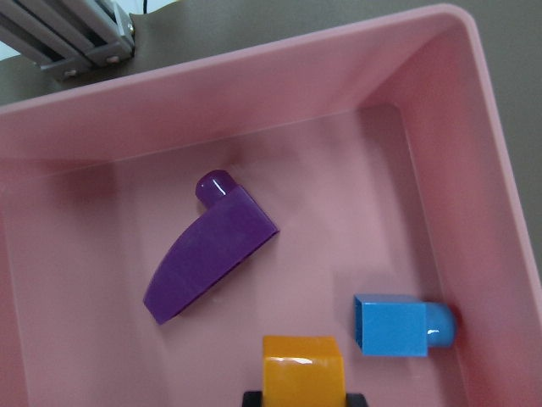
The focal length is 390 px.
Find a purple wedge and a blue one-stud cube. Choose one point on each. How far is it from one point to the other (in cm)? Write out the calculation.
Purple wedge: pixel (207, 253), depth ≈ 24.7 cm
Blue one-stud cube: pixel (390, 326), depth ≈ 23.4 cm
Gap in the image plane ≈ 12.0 cm
Depth gap = 24.7 - 23.4 = 1.3 cm
Straight-line distance = sqrt(gap in the image plane^2 + depth gap^2) = sqrt(12.0^2 + 1.3^2) = 12.1 cm
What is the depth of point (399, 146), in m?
0.273
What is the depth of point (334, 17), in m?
0.286
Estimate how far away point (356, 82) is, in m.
0.236
